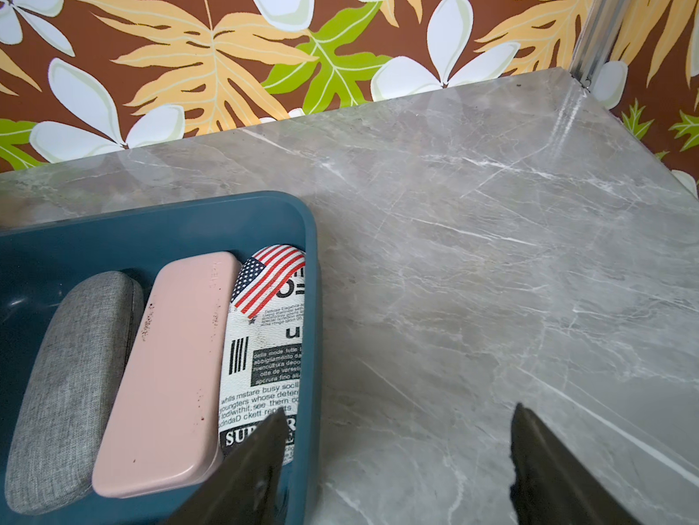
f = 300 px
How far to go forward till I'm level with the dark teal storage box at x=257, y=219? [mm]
180 millimeters
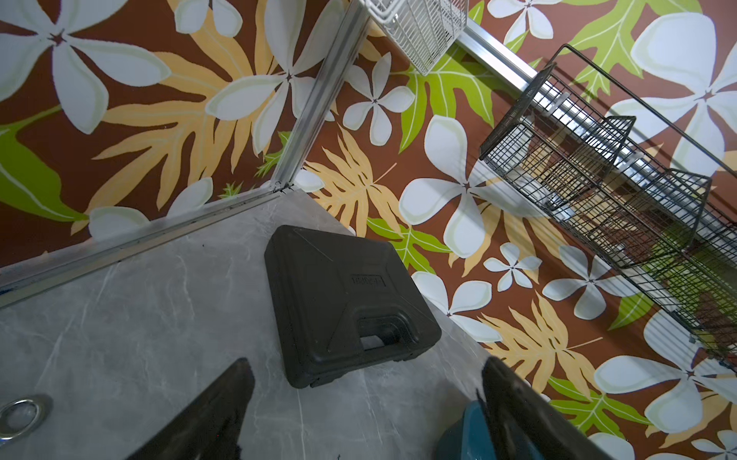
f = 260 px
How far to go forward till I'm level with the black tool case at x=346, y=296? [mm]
193 millimeters
